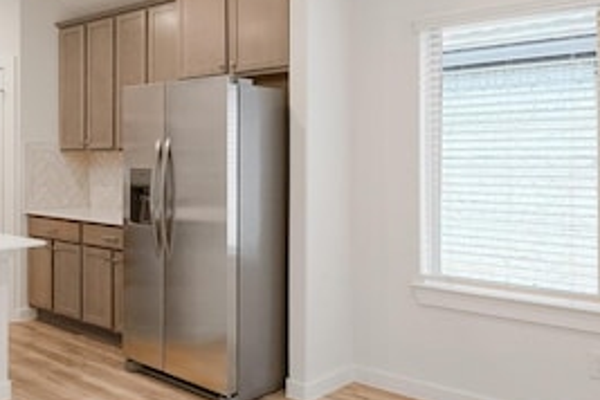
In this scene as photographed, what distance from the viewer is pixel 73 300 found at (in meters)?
4.86

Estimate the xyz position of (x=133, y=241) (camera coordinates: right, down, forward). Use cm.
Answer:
(-102, 25, 400)

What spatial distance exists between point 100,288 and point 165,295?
1.03m

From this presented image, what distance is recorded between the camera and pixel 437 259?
12.8 feet

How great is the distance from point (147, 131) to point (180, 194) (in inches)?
18.3

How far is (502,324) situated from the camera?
3.64 metres

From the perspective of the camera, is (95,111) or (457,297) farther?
(95,111)

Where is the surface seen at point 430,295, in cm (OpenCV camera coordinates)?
(69, 51, 385)

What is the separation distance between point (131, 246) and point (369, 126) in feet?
5.22

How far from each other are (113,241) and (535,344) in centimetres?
268

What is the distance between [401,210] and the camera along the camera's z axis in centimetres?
391

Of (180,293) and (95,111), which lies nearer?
(180,293)

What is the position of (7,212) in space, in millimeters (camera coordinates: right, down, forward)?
(-2351, 99, 5143)

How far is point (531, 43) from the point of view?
355cm

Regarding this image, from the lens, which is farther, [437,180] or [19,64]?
[19,64]

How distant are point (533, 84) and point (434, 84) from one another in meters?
0.51

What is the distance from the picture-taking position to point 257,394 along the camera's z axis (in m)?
3.75

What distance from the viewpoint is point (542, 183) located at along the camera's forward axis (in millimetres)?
3567

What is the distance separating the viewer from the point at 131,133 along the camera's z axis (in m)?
3.97

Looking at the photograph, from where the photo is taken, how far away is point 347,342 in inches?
161

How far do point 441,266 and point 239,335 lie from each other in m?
1.19
